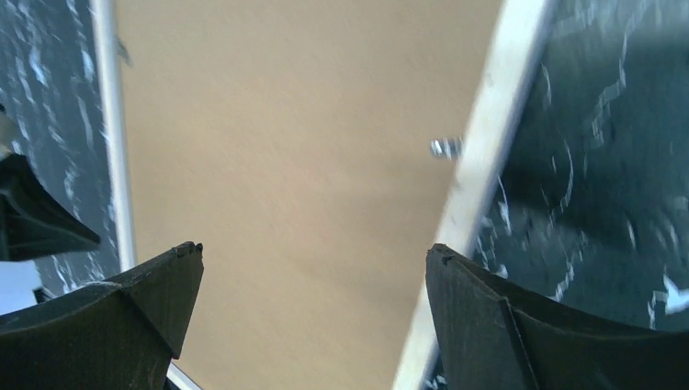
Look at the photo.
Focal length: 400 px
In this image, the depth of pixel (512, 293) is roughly 95 millimetres.
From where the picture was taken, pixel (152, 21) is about 301 millimetres away.
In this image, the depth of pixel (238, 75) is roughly 266 millimetres.
